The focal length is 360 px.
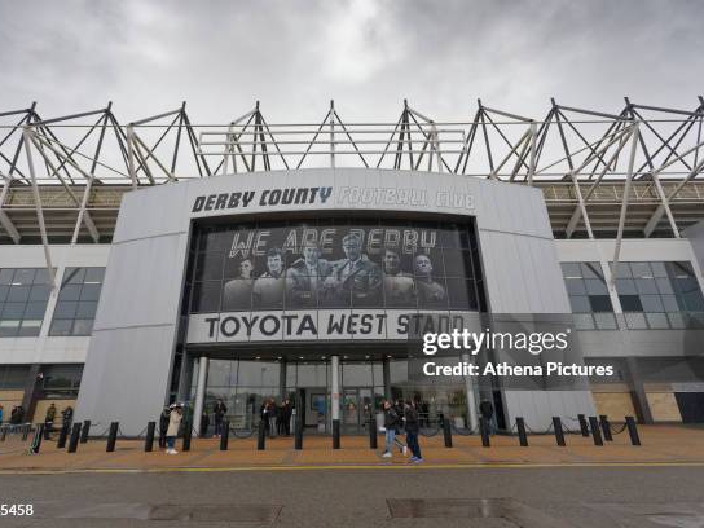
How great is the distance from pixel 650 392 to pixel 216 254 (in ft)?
92.1

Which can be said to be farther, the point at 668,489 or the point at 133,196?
the point at 133,196

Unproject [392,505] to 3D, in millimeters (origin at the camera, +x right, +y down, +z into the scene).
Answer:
(694, 4218, 6273)

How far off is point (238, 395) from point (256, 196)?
1092 centimetres

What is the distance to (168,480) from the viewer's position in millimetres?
8489

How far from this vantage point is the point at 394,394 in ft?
63.8

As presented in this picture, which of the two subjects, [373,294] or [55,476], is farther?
[373,294]

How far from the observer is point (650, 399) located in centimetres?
2332

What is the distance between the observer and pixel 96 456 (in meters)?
12.0

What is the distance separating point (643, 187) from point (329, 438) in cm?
3289

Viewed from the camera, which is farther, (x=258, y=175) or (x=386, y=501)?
(x=258, y=175)

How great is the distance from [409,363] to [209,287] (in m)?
11.6

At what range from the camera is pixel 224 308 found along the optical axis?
18350 mm

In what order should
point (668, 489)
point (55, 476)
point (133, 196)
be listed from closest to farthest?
1. point (668, 489)
2. point (55, 476)
3. point (133, 196)

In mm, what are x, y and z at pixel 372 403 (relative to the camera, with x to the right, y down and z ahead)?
(1029, 7513, 19333)

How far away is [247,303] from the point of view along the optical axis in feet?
59.8

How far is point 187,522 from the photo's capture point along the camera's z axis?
538cm

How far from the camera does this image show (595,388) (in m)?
23.6

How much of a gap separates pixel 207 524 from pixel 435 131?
24.0 meters

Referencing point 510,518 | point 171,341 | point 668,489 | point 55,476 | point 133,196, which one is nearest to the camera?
point 510,518

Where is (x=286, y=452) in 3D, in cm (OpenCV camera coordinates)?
(-237, 675, 1268)

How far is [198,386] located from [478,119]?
34.1m

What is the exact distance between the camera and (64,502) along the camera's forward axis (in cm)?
653
